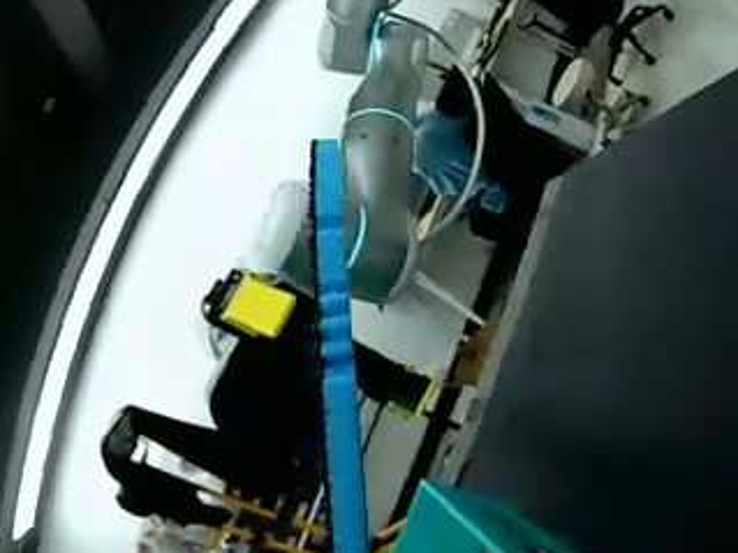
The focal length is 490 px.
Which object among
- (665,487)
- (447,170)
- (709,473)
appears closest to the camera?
(709,473)

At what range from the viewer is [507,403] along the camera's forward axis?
791mm

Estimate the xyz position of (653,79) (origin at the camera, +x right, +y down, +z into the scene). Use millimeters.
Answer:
(1527, -1161, 2214)

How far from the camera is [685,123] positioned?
1.900ft

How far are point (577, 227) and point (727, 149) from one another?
0.368 meters

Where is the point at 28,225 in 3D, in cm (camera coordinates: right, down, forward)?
(-217.9, -44.2, 261.7)

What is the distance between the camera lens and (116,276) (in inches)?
117.91

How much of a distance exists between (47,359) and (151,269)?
2.988 ft

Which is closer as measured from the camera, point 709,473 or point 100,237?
point 709,473

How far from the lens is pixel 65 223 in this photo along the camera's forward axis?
2650mm

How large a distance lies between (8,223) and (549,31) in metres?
3.624

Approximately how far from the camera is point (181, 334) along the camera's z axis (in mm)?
2973

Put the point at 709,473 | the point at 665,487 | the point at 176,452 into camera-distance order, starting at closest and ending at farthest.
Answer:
the point at 709,473 → the point at 665,487 → the point at 176,452

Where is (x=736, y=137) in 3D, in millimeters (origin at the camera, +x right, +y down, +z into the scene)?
(440, -196, 457)

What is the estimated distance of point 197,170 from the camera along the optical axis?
3167 millimetres

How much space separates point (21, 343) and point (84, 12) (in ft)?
6.678

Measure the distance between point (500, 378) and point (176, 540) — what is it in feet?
9.525

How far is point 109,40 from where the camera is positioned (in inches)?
109.91

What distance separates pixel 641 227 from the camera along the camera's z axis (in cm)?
61.0

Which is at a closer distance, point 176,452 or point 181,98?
point 176,452

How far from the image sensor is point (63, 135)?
273.3 centimetres

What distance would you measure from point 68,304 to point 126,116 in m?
1.254

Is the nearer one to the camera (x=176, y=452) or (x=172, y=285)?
(x=176, y=452)
